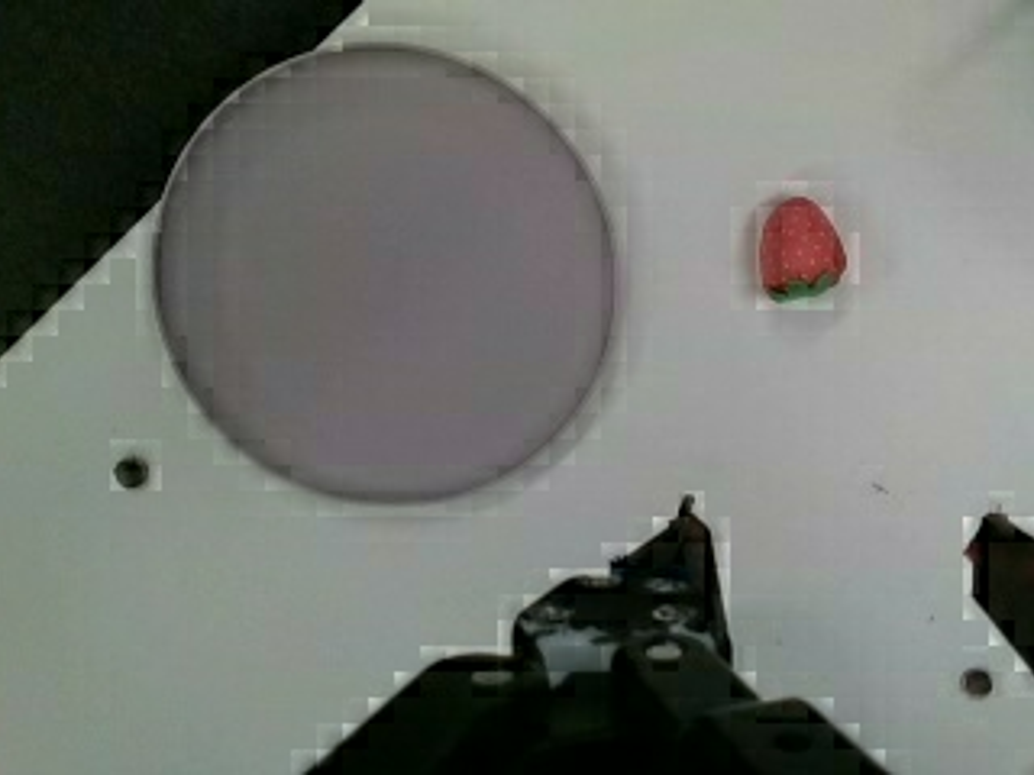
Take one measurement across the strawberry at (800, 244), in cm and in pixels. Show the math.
Physical span ≈ 4.9 cm
Opposite edges: (796, 197), (804, 291)
Apparent span = √((804 - 796)² + (291 - 197)²) = 94 px
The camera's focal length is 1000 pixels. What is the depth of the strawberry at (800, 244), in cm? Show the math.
Distance = focal length × physical span / apparent span = 1000 × 4.9 / 94 = 52.1 cm
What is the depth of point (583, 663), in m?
0.111
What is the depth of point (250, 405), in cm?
48.9
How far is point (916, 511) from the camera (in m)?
0.513
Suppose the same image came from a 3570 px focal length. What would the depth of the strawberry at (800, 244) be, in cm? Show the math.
Distance = focal length × physical span / apparent span = 3570 × 4.9 / 94 = 186.1 cm
